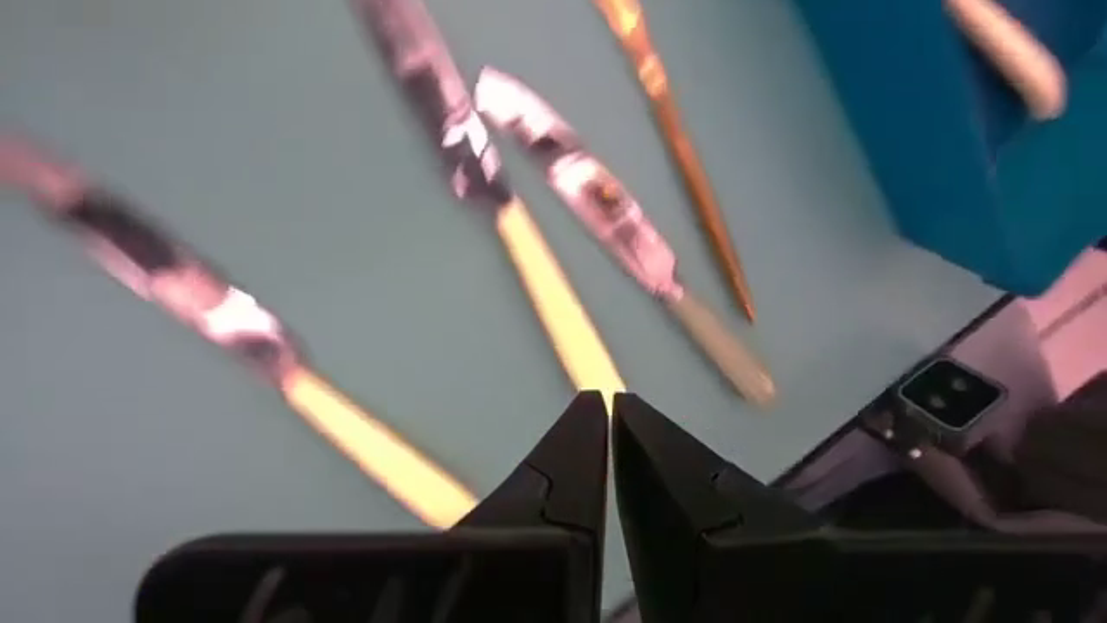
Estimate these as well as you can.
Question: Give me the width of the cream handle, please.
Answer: 0.8 inches.

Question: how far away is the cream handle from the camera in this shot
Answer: 9.4 inches.

